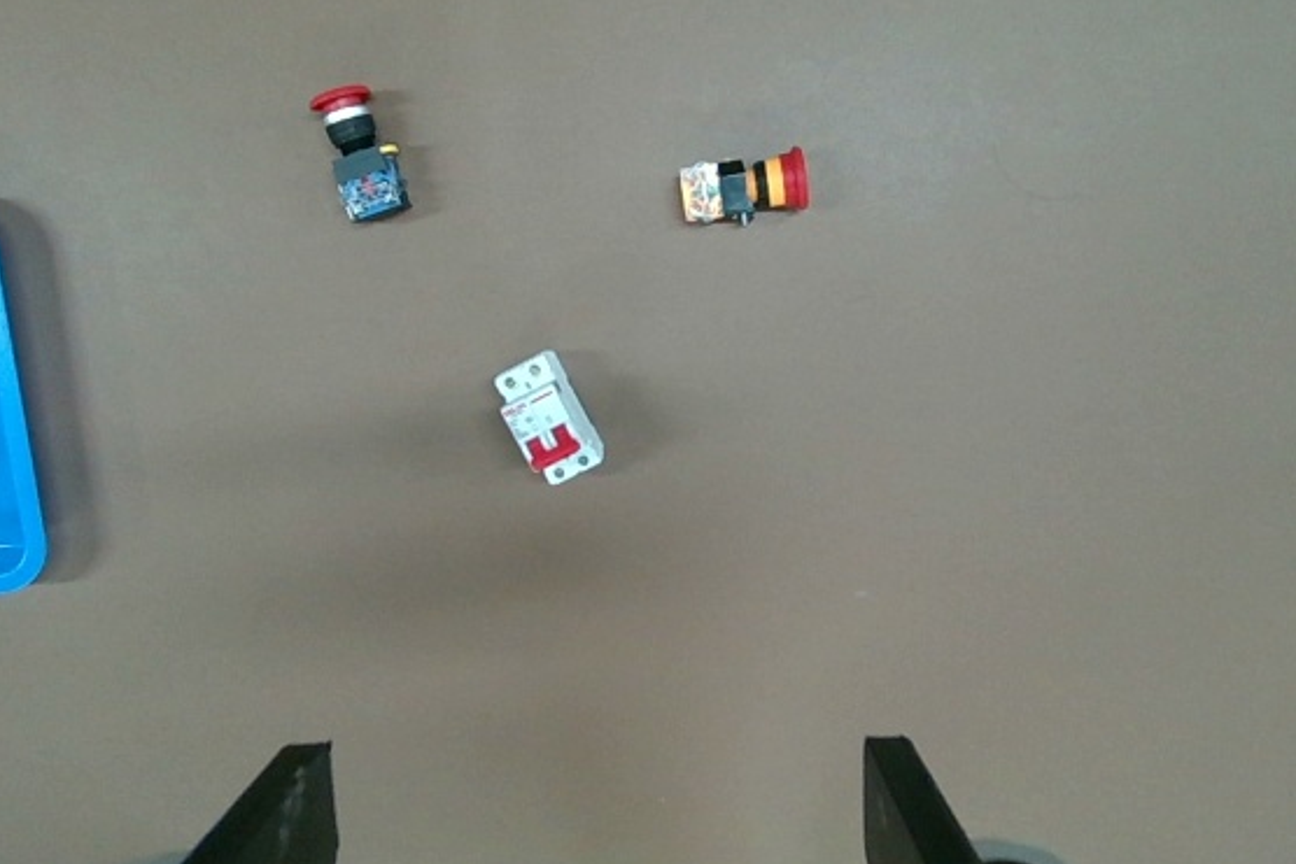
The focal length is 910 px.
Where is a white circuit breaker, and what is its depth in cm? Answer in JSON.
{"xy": [555, 436], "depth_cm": 53.9}
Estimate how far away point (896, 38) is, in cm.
55.3
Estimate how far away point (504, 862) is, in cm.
67.0
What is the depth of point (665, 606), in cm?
62.8
